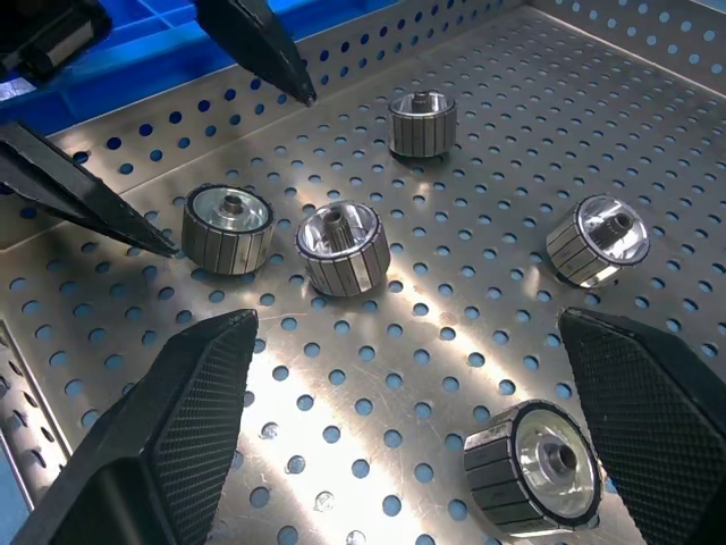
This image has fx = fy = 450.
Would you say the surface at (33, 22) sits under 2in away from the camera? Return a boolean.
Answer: false
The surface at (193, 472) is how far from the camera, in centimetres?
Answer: 6.6cm
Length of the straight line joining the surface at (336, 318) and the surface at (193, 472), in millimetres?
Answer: 139mm
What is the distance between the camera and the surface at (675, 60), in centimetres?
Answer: 32.7cm
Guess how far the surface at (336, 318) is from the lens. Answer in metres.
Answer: 0.204m
